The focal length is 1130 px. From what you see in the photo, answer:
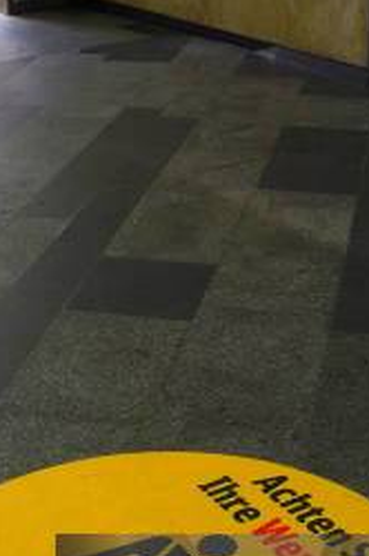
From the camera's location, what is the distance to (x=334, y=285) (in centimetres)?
470

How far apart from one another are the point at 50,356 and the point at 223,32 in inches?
214

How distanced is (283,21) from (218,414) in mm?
5257

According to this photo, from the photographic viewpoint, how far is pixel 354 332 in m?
4.28

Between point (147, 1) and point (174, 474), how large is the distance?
279 inches

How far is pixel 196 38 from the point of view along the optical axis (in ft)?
30.3

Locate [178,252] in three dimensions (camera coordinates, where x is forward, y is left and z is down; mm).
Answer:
(5052, 25, -111)

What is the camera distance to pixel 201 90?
771 cm

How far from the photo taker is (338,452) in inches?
137

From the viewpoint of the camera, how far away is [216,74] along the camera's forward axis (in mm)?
8098

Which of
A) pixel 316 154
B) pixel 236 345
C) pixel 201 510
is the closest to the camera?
pixel 201 510

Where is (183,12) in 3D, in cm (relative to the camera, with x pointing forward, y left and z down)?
(941, 1, -215)

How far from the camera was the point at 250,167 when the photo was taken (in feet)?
20.2

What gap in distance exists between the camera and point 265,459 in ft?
11.2

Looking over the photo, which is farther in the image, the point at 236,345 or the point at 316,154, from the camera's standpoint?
the point at 316,154

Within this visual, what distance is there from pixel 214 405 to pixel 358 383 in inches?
20.8

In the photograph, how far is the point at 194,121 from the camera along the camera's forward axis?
277 inches

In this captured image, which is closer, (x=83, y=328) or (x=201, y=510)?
(x=201, y=510)

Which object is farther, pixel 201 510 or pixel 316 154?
pixel 316 154

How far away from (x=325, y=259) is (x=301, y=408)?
4.49 ft

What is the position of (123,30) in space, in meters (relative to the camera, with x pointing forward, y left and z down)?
(9.63, 0.51, -2.06)

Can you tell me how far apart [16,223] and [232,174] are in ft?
4.09

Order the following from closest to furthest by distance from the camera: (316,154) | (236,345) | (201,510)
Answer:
1. (201,510)
2. (236,345)
3. (316,154)
